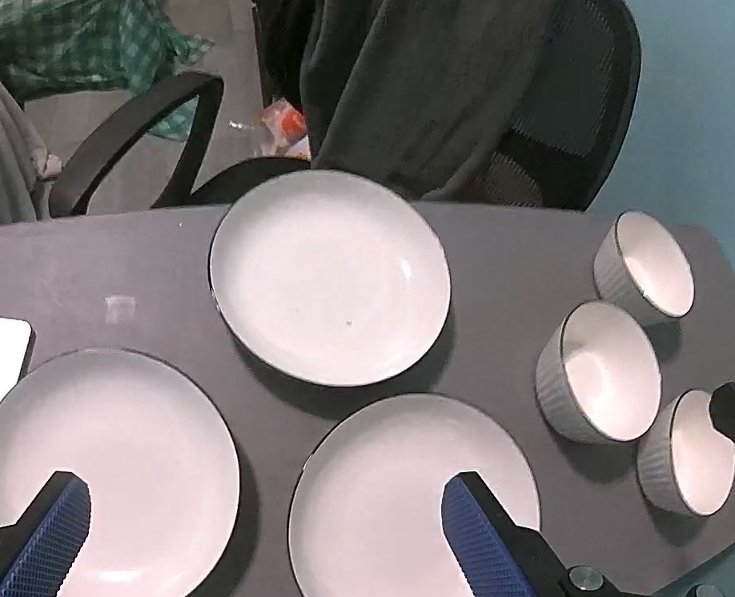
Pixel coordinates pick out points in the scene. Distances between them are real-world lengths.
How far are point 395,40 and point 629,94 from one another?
0.881ft

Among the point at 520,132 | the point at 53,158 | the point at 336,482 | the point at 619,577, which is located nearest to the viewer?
the point at 336,482

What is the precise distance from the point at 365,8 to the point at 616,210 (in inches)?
20.73

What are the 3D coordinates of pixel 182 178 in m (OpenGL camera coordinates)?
(-0.248, 0.169, -0.628)

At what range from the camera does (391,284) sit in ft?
1.228

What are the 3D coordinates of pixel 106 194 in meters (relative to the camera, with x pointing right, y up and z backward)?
(-0.655, 0.284, -1.118)

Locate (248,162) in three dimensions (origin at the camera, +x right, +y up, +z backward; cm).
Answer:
(-16.6, 20.1, -68.2)

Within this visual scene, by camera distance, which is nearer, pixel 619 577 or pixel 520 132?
pixel 619 577

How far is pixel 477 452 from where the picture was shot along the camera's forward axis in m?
0.321

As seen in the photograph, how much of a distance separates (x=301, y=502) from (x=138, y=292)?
0.192 metres

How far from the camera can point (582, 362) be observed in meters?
0.392

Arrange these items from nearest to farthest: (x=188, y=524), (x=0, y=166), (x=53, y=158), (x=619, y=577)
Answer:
(x=188, y=524)
(x=619, y=577)
(x=0, y=166)
(x=53, y=158)

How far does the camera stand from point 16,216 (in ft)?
3.043

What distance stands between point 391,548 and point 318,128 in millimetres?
525

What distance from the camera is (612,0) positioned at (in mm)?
414

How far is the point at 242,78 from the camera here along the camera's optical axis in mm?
1418

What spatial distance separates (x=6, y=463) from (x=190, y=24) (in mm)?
1742

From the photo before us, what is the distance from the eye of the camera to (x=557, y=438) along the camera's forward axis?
367mm

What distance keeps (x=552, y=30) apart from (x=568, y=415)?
0.396 metres

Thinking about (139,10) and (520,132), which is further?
(139,10)

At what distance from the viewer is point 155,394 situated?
282 mm

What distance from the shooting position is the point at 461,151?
23.09 inches

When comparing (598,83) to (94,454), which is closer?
(94,454)
